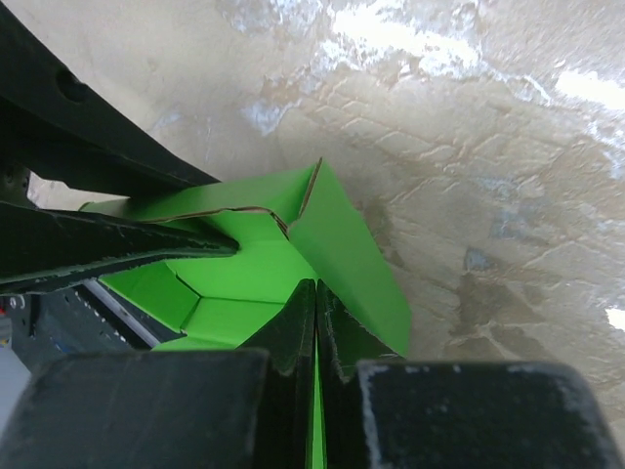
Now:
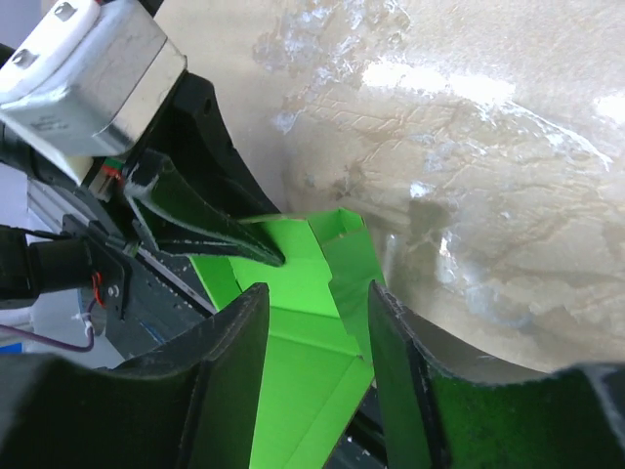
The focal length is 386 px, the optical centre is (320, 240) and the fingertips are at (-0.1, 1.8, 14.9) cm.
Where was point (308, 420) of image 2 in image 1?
out of view
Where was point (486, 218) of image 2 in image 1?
[590, 326]
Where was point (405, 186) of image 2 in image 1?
[458, 251]
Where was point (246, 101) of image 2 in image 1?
[204, 75]
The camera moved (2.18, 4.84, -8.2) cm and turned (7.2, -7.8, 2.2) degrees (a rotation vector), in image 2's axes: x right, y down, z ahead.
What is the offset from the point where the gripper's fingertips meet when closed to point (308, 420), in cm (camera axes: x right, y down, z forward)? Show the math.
Match in image 1: out of view, so can't triangulate
Depth ≈ 19.2 cm
Right of the camera = (x - centre x) * depth / focal length = (308 - 320) * 19.2 / 386 = -0.6 cm
Down from the camera = (y - centre y) * depth / focal length = (420 - 240) * 19.2 / 386 = 9.0 cm
From the fingertips = (right, down, depth) - fingertips = (-0.6, 9.0, 19.2) - (-0.1, 1.8, 14.9) = (-0.5, 7.2, 4.3) cm
Between the fingers? no
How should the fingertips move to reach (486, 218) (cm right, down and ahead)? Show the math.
Match in image 1: (590, 326)
Lens distortion: small
Corrected for the turn = (590, 326) rotated by (-7.2, 7.8, -2.2) degrees = (695, 379)
Shift in x = 695 - 486 = 209 px
Pixels from centre = 695 - 320 = 375 px
Depth = (focal length * move right - pixels from centre * move ahead) / shift = (386 * 2.18 - 375 * (-8.2)) / 209 = (841.48 - (-3075)) / 209 = 3916.48 / 209 = 18.7 cm
Right of the camera = (x - centre x) * depth / focal length = (486 - 320) * 18.7 / 386 = 8.0 cm
Down from the camera = (y - centre y) * depth / focal length = (218 - 240) * 18.7 / 386 = -1.1 cm
From the fingertips = (right, down, depth) - fingertips = (8.0, -1.1, 18.7) - (-0.1, 1.8, 14.9) = (8.1, -2.9, 3.8) cm
Between the fingers? no
